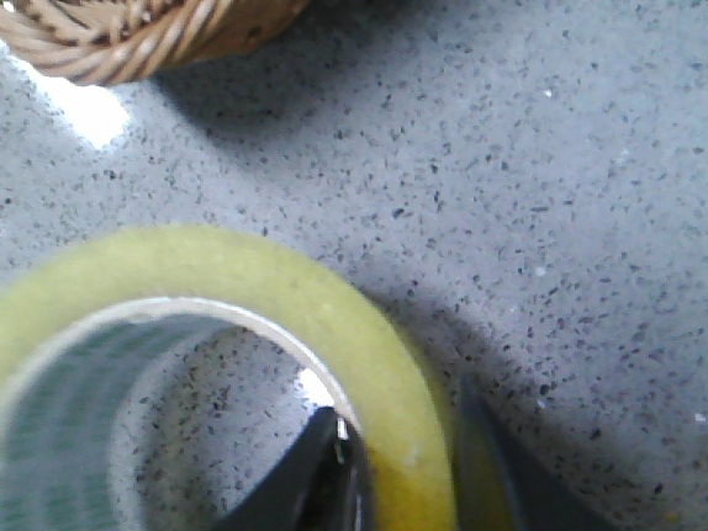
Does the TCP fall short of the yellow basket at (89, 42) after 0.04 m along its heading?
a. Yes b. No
a.
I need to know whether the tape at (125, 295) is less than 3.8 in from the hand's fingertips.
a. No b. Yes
b.
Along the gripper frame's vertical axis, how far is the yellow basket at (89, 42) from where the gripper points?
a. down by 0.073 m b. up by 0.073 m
b.
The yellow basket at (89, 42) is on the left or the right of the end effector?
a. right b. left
b.
